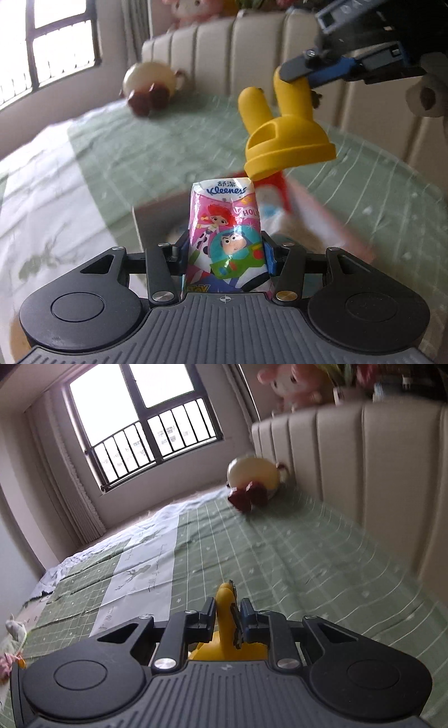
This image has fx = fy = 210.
**Question:** Please tell me the depth of the green bedspread at (280,560) as seen from the camera.
A. 19.9 inches
B. 10.0 inches
C. 39.7 inches
**Answer:** A

**Question:** Please tell me the depth of the spot at (405,525) as seen from the camera.
A. 5.5 inches
B. 10.6 inches
**Answer:** B

**Question:** Please tell me the depth of the yellow rubber toy at (224,633) as seen from the camera.
A. 4.8 inches
B. 2.7 inches
**Answer:** A

